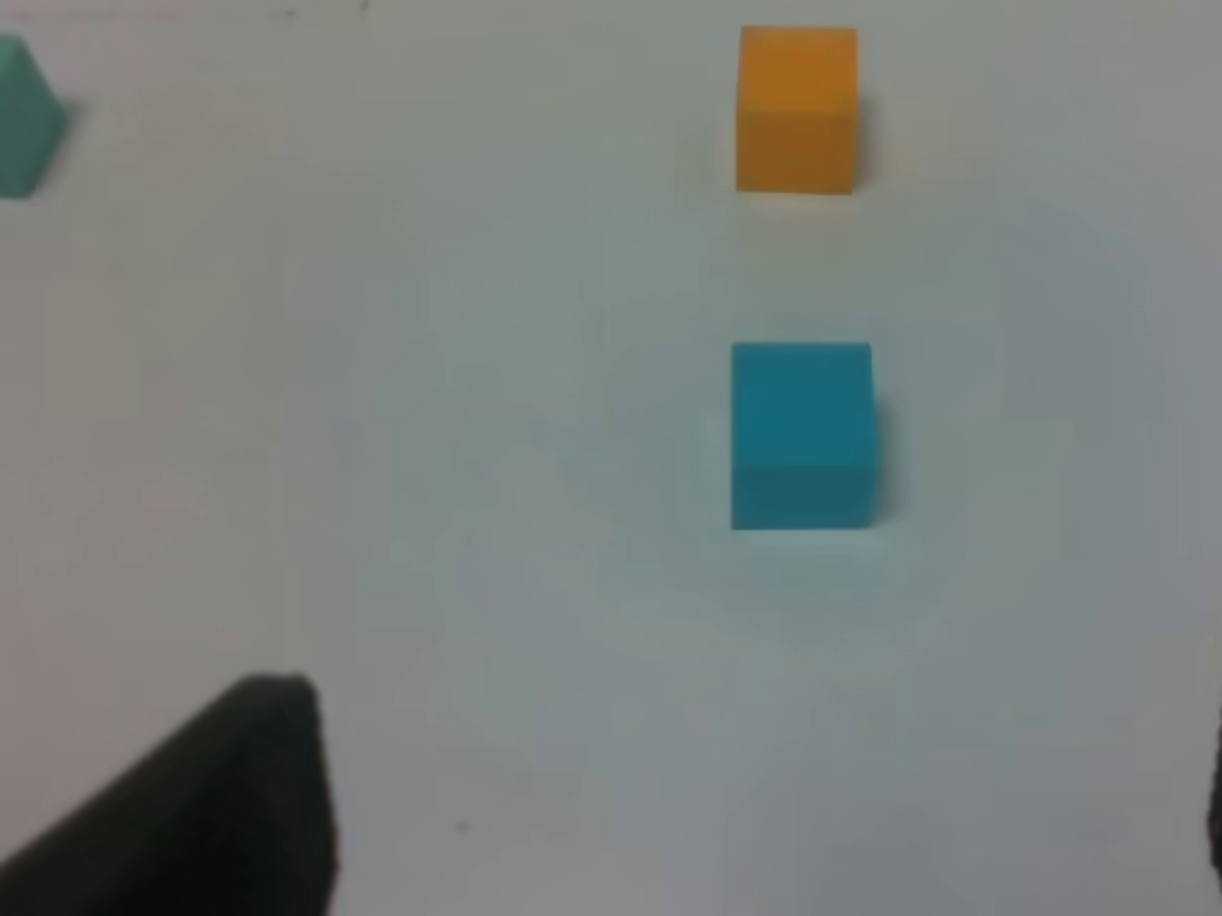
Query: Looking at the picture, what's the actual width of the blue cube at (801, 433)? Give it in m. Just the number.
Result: 0.040
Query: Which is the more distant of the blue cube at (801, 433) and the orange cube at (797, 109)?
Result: orange cube
